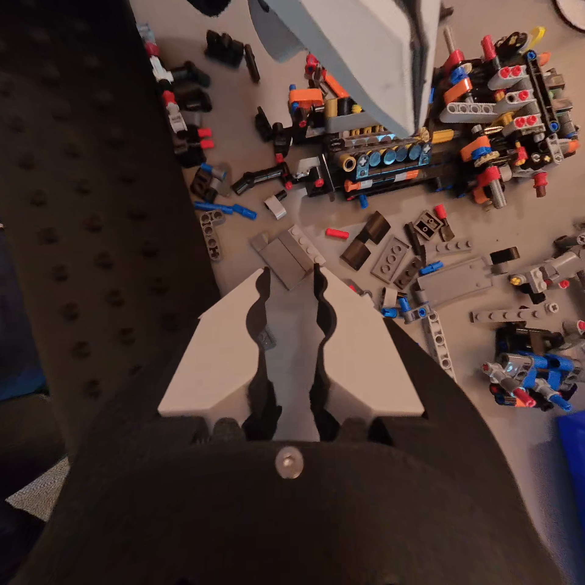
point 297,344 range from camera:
162 mm
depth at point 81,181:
136 mm
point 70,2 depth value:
141 mm
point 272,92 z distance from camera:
172 mm
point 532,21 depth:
198 mm
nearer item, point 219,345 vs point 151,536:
Point 151,536
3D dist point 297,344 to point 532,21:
319 mm
